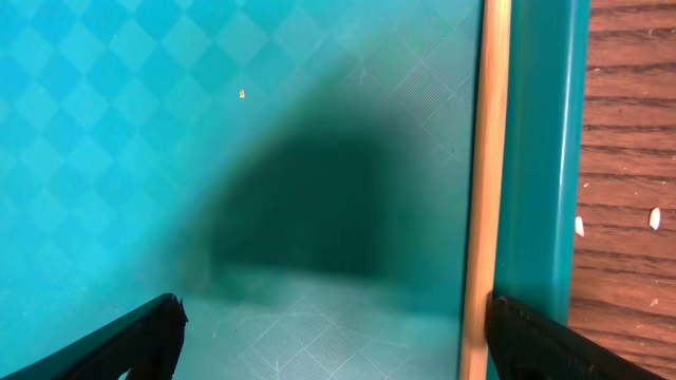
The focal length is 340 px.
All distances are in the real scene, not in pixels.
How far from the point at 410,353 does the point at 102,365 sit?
3.27 inches

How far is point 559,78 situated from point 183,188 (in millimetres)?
112

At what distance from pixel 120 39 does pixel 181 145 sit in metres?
0.04

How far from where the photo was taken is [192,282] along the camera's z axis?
114 mm

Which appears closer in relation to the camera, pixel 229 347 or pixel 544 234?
pixel 544 234

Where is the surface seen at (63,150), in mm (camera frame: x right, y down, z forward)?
(-92, -13, 115)

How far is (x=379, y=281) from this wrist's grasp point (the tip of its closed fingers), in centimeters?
2.0

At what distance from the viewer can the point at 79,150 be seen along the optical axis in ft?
0.38

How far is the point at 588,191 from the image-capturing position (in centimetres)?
9.9

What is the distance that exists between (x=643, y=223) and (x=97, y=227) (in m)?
0.17

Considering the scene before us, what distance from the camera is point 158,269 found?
4.54 inches

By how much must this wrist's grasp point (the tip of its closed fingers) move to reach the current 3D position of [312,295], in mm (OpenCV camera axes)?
(-7, -1, 15)

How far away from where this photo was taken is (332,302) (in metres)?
0.11

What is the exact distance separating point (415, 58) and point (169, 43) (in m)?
0.08

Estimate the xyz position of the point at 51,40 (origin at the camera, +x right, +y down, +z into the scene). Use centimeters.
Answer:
(-9.3, -4.9, 11.2)

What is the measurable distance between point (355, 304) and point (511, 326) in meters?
0.04

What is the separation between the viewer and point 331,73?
102 mm

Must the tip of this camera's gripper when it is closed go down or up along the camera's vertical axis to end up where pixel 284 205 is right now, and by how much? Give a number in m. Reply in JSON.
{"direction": "up", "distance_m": 0.030}

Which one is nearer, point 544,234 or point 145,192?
point 544,234

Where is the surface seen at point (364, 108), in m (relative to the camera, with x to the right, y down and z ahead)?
(0.009, -0.024, 0.102)

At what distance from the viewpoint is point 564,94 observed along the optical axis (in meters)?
0.08

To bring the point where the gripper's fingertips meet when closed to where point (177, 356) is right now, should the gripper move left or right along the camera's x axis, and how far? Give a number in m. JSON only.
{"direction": "left", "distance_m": 0.042}

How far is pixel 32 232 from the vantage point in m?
0.12

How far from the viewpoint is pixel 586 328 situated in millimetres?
104
